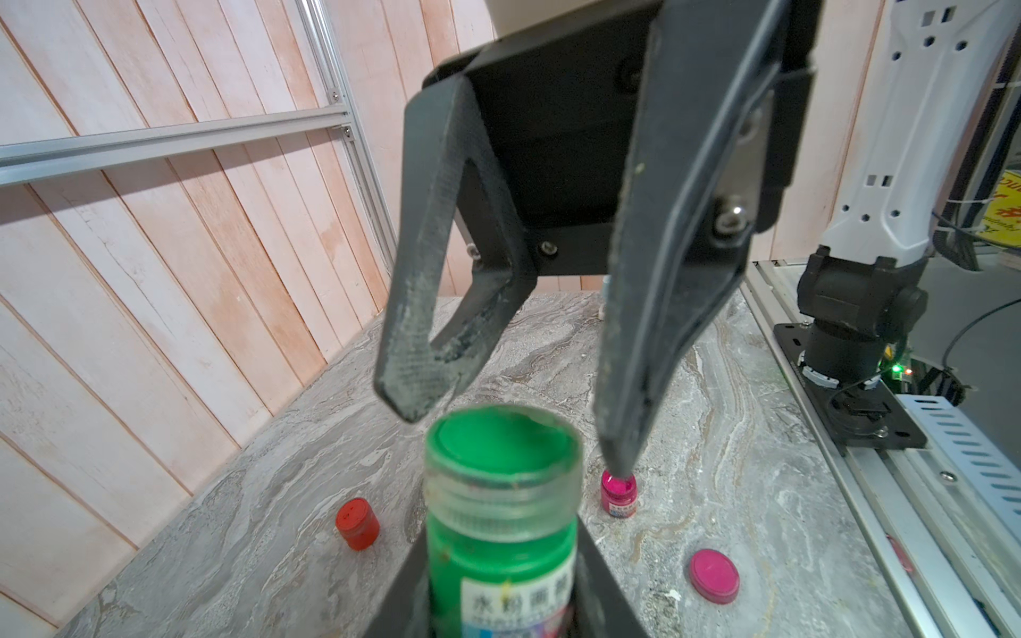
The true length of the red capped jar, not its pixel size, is 5 cm.
